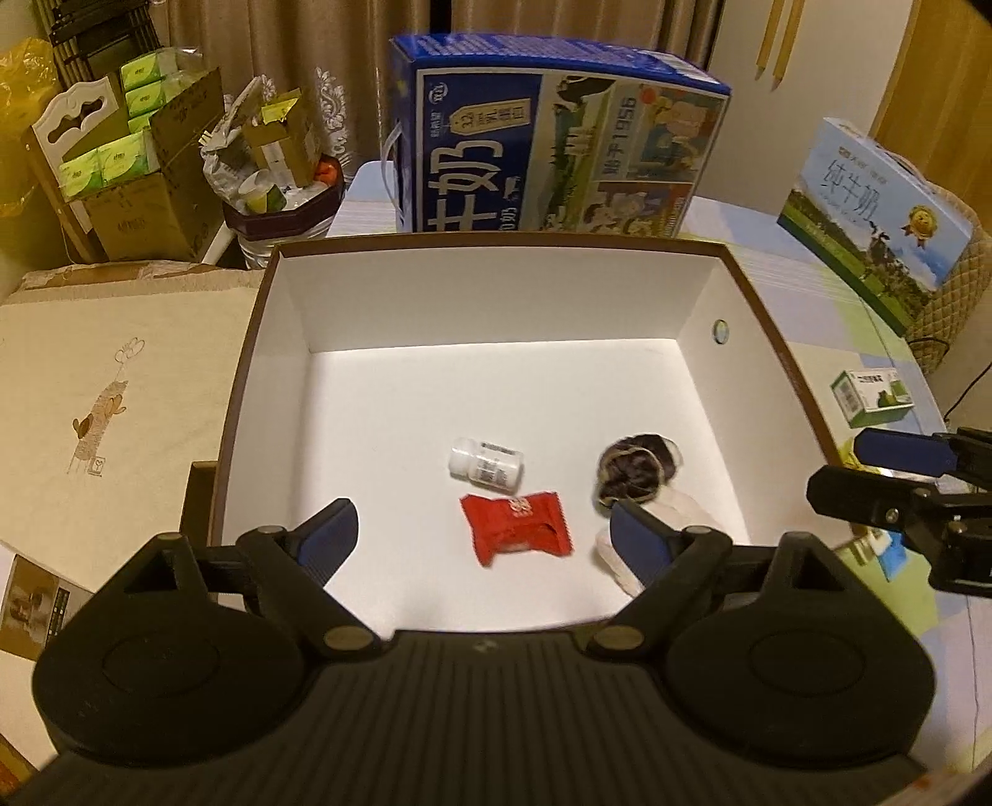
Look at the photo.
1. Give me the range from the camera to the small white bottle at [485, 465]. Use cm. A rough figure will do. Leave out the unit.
31
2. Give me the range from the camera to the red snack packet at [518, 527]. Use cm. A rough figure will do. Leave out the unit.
29
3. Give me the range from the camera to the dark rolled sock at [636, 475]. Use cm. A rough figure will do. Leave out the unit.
29
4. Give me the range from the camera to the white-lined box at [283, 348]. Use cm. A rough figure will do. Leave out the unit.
30
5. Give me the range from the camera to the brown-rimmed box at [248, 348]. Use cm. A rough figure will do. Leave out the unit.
24
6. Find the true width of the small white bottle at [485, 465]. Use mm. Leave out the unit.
31
